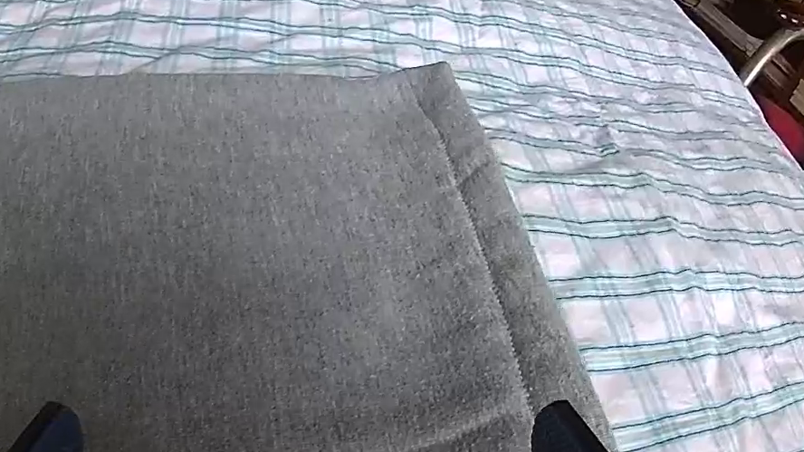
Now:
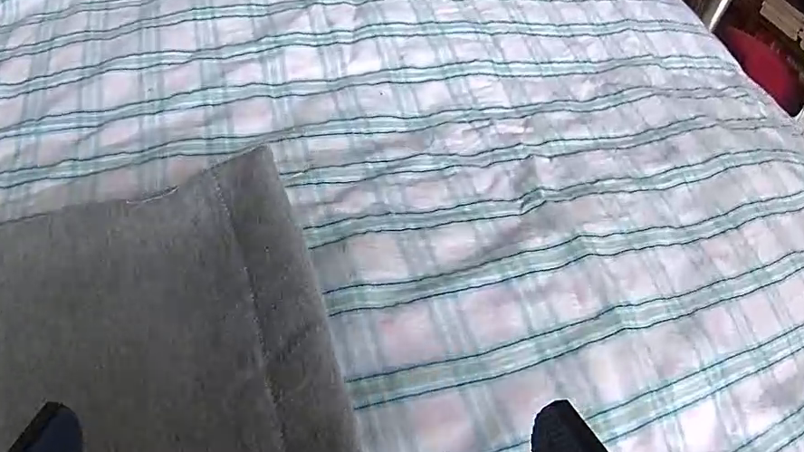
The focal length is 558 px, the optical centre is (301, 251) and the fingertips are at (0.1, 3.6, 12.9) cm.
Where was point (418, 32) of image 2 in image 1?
[527, 29]
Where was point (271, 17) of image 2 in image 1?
out of view
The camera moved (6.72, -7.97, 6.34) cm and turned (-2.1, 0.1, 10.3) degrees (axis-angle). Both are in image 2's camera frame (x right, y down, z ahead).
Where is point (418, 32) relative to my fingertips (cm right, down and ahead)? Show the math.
In image 1: (527, 29)
Lens distortion: too large to triangulate
Depth ≈ 30.0 cm
Right of the camera ≈ 6.8 cm
Down from the camera ≈ -12.7 cm
From the fingertips = (right, down, depth) - fingertips = (6.8, -12.7, 30.0) - (0.1, 3.6, 12.9) = (6.7, -16.3, 17.1) cm
Is that point where the fingertips would close? no
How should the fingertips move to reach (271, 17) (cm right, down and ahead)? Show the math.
In image 1: out of view, so can't triangulate
Depth ≈ 30.2 cm
Right of the camera ≈ -1.8 cm
Down from the camera ≈ -13.5 cm
From the fingertips = (right, down, depth) - fingertips = (-1.8, -13.5, 30.2) - (0.1, 3.6, 12.9) = (-1.9, -17.1, 17.3) cm
Is that point where the fingertips would close? no
